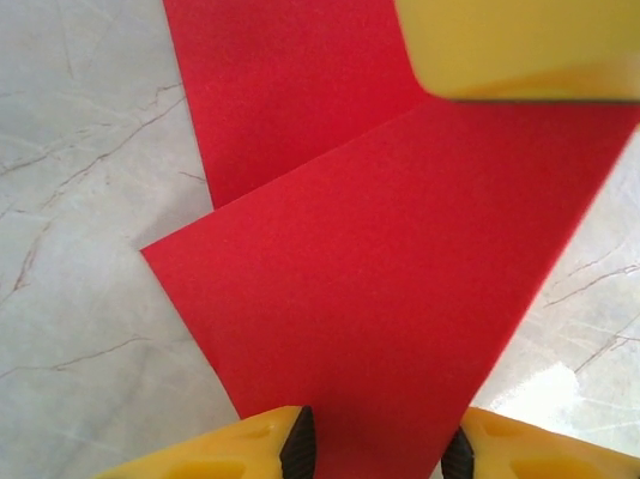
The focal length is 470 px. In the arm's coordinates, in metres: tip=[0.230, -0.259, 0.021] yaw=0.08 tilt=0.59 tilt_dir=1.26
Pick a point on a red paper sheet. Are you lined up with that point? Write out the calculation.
Red paper sheet: pixel (362, 287)
Spot straight below the gripper: (377, 430)
Offset right in the picture ≈ -0.007 m
Offset up in the picture ≈ 0.028 m
Picture right, in the arm's axes = (cos(yaw), sin(yaw)) = (cos(0.08), sin(0.08)) = (0.997, 0.080)
Picture up, in the arm's axes = (-sin(yaw), cos(yaw)) = (-0.080, 0.997)
Move = offset right · picture right + offset up · picture up = -0.007 · (0.997, 0.080) + 0.028 · (-0.080, 0.997) = (-0.009, 0.027) m
New position = tip + move = (0.230, -0.259) + (-0.009, 0.027) = (0.221, -0.232) m
Length of the move = √((-0.009)² + 0.027²) = 0.028 m
Lined up (within 0.02 m)? 0.028 ≥ 0.02, so no
